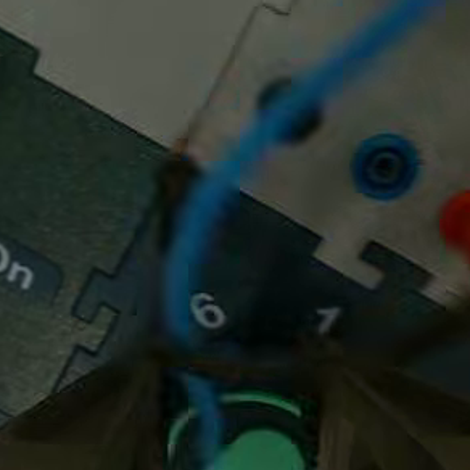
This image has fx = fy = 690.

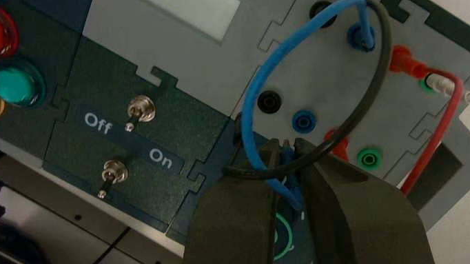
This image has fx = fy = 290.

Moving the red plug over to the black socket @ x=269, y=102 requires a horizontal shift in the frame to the left.
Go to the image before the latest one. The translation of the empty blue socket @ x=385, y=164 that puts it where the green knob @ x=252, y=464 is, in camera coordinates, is 3 centimetres to the left, 7 centimetres down and 2 centimetres forward.
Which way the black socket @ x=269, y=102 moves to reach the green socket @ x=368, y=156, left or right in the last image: right.
